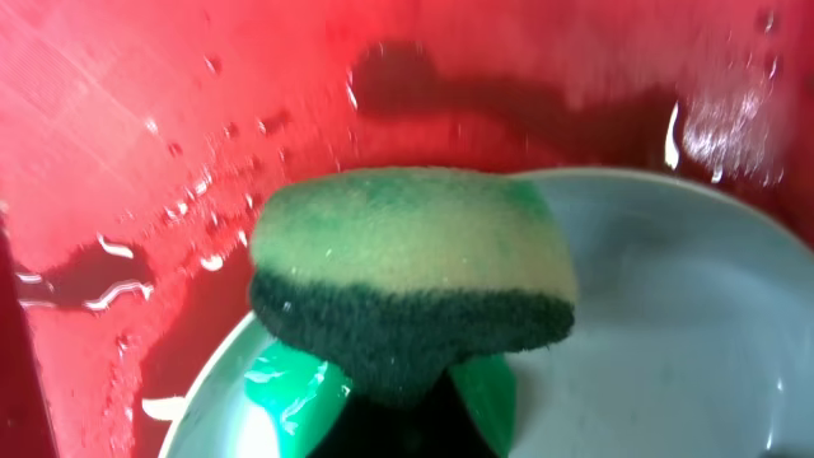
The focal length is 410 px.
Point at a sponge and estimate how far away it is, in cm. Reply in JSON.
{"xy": [413, 280], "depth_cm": 6.6}
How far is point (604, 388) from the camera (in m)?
0.113
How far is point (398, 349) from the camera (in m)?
0.067
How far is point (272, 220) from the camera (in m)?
0.078
